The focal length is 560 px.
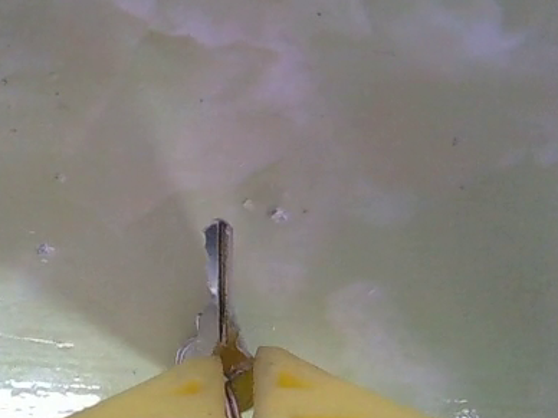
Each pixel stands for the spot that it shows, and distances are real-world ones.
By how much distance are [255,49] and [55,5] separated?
3.8 centimetres

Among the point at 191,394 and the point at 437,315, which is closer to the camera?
the point at 191,394

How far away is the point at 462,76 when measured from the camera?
0.100 meters

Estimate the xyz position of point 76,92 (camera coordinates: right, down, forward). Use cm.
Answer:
(-3.7, -2.1, 9.7)

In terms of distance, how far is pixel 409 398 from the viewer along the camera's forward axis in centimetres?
10.2

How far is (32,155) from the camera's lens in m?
0.098

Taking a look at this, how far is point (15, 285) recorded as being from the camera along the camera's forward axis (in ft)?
0.322

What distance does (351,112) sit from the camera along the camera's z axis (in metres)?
0.100

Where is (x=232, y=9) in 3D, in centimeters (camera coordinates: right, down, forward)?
(-0.8, -3.6, 9.8)

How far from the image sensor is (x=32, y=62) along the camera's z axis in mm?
97

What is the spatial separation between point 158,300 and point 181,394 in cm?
2.4

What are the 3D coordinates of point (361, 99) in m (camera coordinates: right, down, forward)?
(0.014, -0.019, 0.100)

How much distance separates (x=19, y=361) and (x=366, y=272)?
6.4 cm

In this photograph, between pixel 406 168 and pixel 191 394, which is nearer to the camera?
pixel 191 394

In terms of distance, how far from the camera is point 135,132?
98 millimetres

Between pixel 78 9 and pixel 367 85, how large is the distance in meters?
0.054

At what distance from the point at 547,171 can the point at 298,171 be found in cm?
4.3

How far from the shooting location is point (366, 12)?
3.90 inches

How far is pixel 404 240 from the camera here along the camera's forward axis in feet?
0.331

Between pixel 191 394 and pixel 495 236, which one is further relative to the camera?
pixel 495 236
